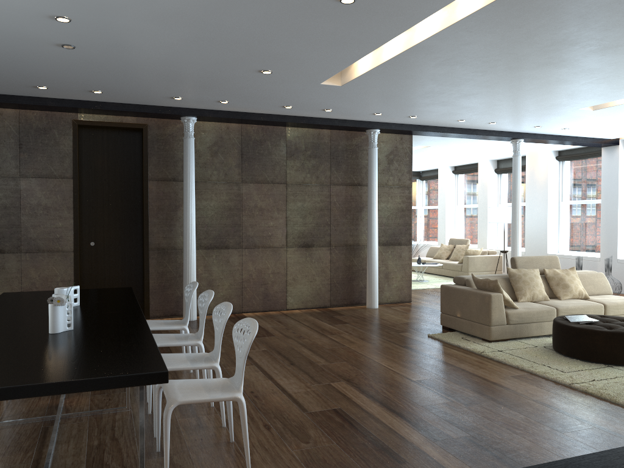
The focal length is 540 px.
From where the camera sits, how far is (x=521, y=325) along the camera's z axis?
640 cm

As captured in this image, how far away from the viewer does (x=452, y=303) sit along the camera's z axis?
6.90 meters

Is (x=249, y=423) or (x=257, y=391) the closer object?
(x=249, y=423)

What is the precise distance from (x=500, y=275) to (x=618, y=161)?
512 cm

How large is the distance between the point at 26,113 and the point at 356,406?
5.88 meters

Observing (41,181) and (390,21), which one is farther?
(41,181)

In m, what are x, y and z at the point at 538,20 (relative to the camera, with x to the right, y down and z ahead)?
(1.76, -1.66, 4.20)

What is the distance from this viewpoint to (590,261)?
36.6ft

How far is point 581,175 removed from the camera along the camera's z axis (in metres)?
11.8

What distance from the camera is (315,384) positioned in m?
4.74

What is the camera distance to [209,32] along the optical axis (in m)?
4.48

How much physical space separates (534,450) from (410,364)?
2.07 metres

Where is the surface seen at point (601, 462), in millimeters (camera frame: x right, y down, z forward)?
(615, 485, 1149)

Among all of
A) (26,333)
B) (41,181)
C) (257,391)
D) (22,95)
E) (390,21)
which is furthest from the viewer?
(41,181)

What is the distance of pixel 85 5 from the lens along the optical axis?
12.8 feet

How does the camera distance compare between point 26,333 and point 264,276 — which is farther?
point 264,276

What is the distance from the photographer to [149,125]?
774 cm

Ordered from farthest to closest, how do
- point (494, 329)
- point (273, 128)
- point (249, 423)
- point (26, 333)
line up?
point (273, 128)
point (494, 329)
point (249, 423)
point (26, 333)

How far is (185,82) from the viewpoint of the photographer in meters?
6.12

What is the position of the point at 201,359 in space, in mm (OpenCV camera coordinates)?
(-801, 911, 3914)

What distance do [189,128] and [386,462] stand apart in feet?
18.7

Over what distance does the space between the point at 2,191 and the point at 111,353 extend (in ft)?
17.4

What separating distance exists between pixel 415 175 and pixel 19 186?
41.4ft
